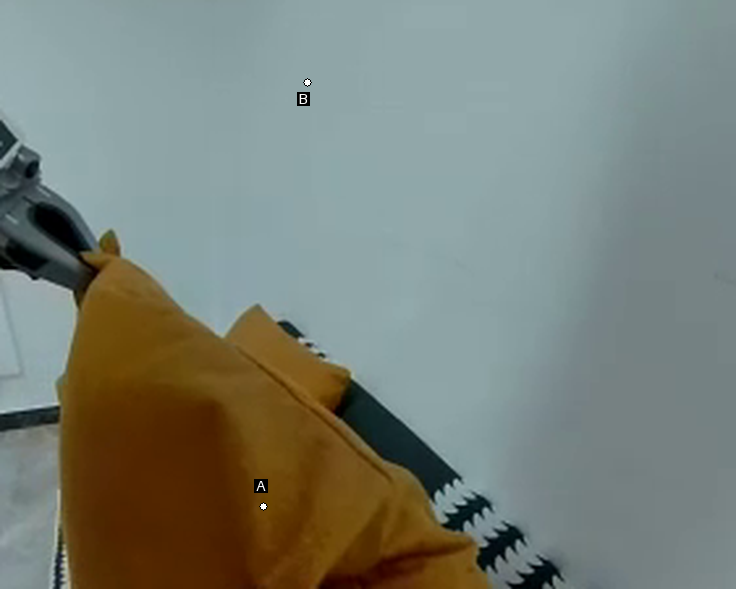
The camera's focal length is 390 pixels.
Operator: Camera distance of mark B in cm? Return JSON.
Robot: {"answer_cm": 96.0}
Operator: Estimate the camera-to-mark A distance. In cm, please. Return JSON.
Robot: {"answer_cm": 9.7}
